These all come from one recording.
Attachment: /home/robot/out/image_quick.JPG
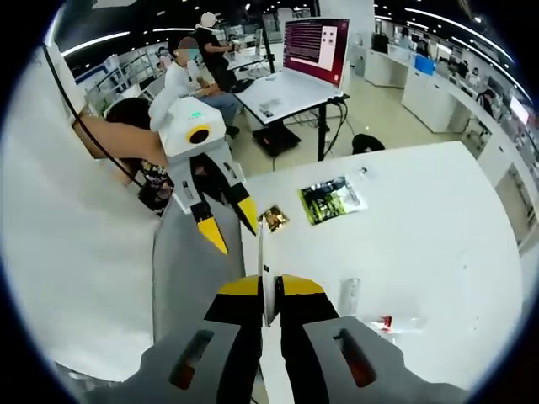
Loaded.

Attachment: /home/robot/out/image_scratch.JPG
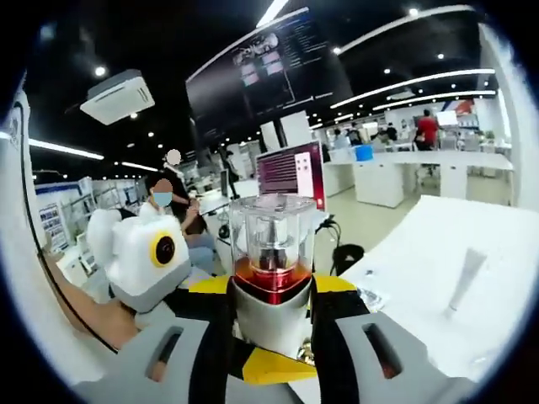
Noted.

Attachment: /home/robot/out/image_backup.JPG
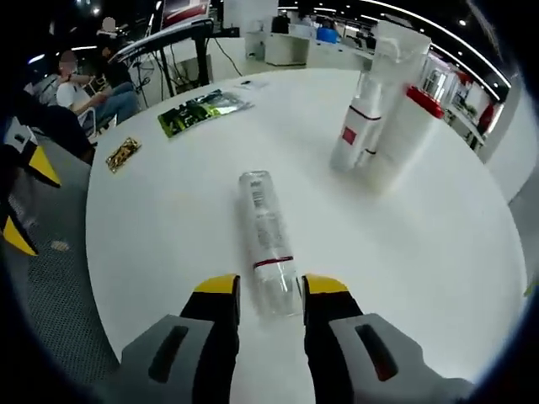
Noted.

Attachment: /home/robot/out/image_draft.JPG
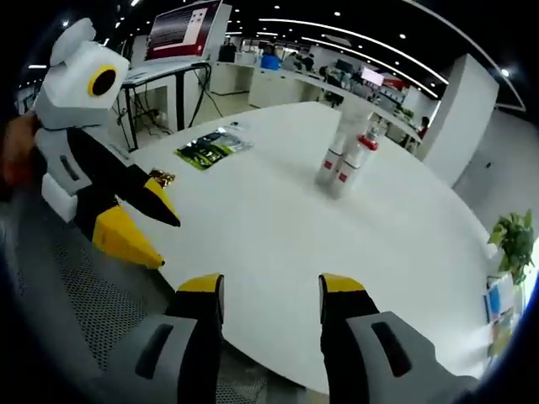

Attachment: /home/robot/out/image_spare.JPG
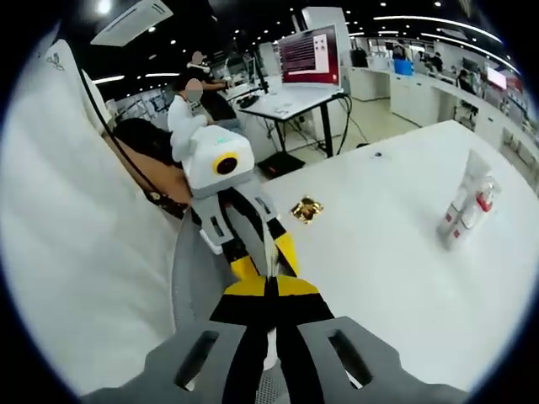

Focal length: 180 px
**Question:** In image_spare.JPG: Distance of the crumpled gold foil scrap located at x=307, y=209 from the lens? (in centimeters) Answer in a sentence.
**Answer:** The crumpled gold foil scrap located at x=307, y=209 sits 40.7 centimeters from the camera.

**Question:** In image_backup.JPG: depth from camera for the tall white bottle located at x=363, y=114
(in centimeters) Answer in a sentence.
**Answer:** Along the camera's viewing axis, the tall white bottle located at x=363, y=114 is 13.3 centimeters out.

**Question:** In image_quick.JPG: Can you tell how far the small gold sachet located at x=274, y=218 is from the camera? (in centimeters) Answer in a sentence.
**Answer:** The small gold sachet located at x=274, y=218 is at a depth of 44.1 centimeters.

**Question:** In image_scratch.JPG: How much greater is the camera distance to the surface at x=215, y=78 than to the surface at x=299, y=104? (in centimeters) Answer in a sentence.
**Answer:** The surface at x=215, y=78 is farther from the camera than the surface at x=299, y=104 by 7.9 centimeters.

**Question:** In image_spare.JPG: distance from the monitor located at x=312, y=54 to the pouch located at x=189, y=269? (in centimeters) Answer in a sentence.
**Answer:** Measured in 3D, the distance from the monitor located at x=312, y=54 to the pouch located at x=189, y=269 is 70.2 centimeters.

